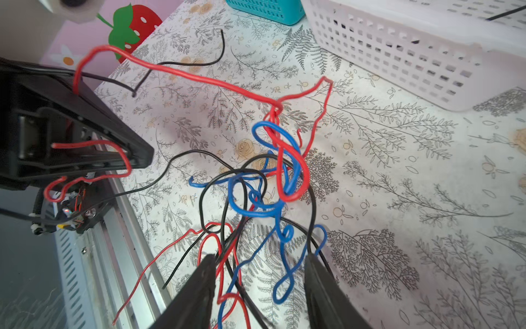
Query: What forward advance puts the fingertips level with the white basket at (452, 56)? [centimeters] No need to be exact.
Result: about 9 cm
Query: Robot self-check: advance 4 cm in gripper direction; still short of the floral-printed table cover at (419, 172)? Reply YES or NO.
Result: YES
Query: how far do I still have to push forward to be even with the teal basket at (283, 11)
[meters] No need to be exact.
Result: about 0.30 m
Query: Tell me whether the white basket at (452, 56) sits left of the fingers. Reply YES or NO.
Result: NO
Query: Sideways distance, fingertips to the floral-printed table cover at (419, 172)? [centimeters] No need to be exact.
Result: 16 cm right
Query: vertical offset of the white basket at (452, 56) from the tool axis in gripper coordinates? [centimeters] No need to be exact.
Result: 9 cm up
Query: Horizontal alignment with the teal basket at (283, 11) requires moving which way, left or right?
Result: right
